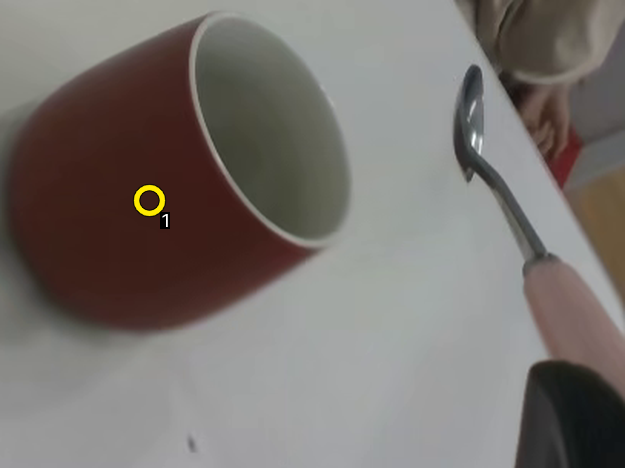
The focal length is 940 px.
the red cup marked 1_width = 4in
